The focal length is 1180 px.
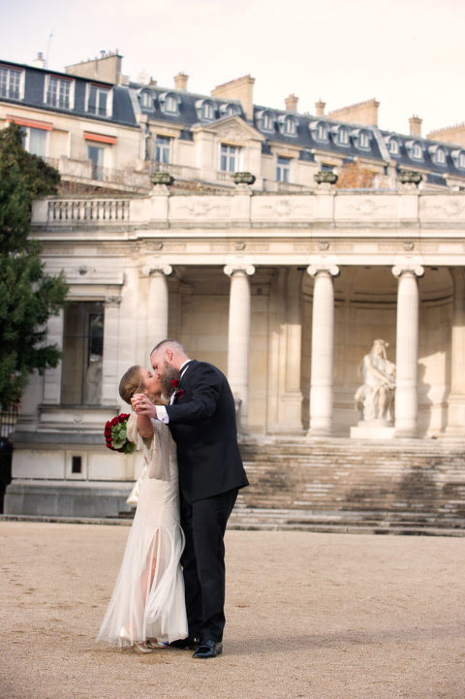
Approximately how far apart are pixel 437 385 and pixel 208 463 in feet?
100

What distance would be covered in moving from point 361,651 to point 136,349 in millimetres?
26958

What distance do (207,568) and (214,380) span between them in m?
1.47

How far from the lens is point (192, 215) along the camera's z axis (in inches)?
1403

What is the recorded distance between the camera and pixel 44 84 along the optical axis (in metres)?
57.7

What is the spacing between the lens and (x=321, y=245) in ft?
115

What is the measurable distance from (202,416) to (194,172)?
54.6 meters

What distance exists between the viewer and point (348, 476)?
3050 cm

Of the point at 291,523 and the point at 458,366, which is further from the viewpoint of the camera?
the point at 458,366

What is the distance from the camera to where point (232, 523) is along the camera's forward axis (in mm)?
26094

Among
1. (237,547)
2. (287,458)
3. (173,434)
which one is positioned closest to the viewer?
(173,434)

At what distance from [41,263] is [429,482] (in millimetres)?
13125

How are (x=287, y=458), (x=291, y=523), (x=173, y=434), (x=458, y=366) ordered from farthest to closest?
(x=458, y=366), (x=287, y=458), (x=291, y=523), (x=173, y=434)

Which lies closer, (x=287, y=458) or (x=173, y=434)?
(x=173, y=434)

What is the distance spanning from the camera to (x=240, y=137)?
65.4 meters

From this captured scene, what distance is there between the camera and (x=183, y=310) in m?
38.6

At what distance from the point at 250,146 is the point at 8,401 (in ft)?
120

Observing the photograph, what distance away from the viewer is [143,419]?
9.10m

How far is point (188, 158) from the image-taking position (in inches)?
2516

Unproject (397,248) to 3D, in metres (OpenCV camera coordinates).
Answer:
(4.87, -2.97, 34.78)

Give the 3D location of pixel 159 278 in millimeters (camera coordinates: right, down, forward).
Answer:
(-2202, -2129, 35531)

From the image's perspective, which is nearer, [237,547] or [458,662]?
[458,662]

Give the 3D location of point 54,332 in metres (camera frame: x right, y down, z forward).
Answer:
(-5.47, -0.54, 36.34)
